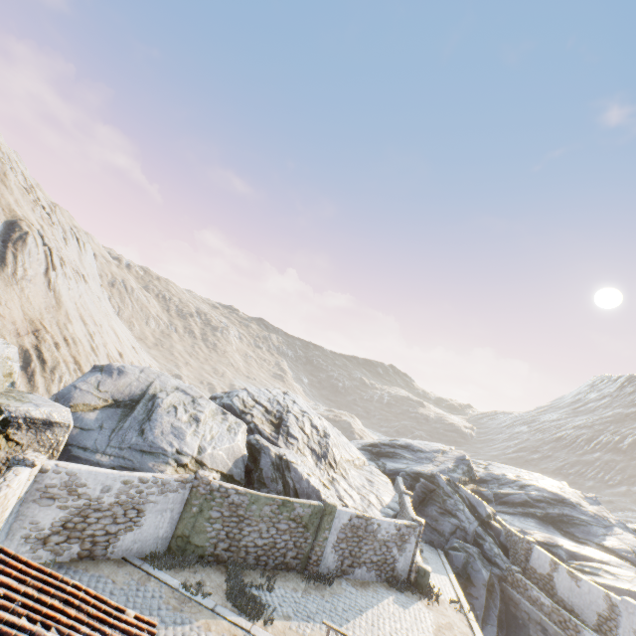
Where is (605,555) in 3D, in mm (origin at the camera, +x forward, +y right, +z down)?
(25672, 23225, 19134)

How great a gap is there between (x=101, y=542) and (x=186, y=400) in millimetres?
7747

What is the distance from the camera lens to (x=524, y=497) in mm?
31141

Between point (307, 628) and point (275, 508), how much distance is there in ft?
13.9

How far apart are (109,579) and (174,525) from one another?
253 centimetres

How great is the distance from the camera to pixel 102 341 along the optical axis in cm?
3684

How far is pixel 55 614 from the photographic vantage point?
16.0 ft

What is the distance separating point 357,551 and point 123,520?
10.9 meters

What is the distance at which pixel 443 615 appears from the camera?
15430 millimetres

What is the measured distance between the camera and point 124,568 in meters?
11.4

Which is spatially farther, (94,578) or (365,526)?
(365,526)

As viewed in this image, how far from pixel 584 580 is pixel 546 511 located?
43.1 feet

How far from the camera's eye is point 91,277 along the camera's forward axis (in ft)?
211

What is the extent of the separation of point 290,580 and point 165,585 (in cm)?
541

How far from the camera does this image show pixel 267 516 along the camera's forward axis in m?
14.3

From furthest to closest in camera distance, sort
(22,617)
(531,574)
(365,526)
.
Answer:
(531,574) > (365,526) > (22,617)

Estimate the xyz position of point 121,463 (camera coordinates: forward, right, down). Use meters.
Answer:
(12.87, -7.94, 5.89)

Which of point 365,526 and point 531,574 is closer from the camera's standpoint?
point 365,526

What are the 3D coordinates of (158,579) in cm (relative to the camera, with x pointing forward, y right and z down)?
(1139, -571, 938)

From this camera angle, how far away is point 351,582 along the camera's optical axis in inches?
607

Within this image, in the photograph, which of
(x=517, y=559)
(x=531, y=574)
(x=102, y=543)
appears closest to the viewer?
(x=102, y=543)

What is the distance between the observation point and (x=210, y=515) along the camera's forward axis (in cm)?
1337

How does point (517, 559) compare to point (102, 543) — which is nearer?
point (102, 543)
